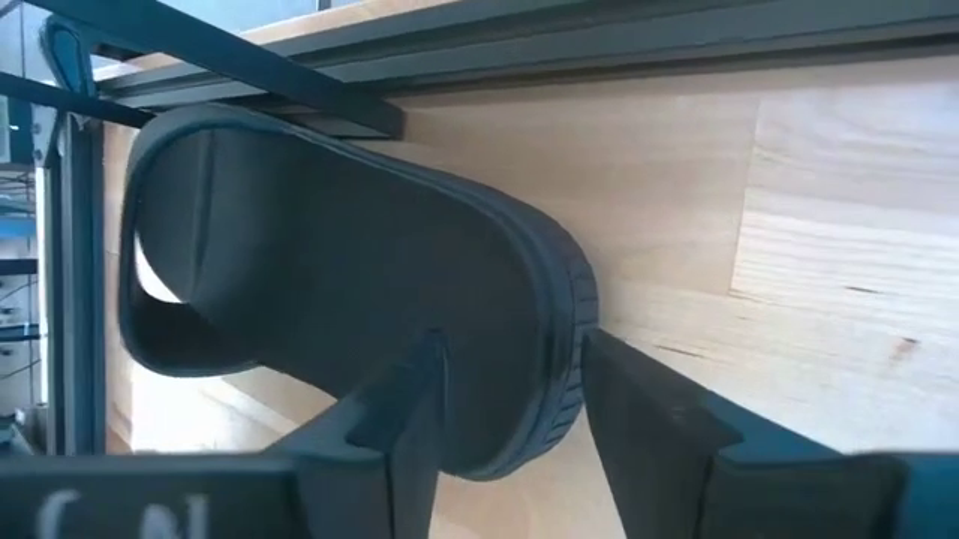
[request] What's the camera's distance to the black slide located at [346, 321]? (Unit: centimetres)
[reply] The camera is 16.3 centimetres from the black slide located at [346, 321].
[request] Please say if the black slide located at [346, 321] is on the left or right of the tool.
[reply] Left, as far as I can tell.
